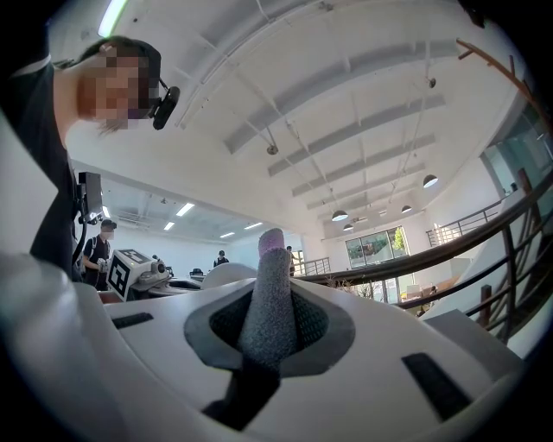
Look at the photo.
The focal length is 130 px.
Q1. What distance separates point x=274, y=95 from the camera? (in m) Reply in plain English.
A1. The camera is separated from point x=274, y=95 by 1.83 meters.

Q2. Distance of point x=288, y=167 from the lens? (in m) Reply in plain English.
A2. The distance from the camera to point x=288, y=167 is 3.67 meters.

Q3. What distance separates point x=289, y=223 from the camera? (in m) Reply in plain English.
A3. The camera is separated from point x=289, y=223 by 4.43 meters.

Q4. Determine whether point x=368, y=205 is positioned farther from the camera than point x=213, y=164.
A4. yes

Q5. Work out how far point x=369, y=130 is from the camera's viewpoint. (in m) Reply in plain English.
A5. Along the camera's viewing axis, point x=369, y=130 is 2.47 meters out.

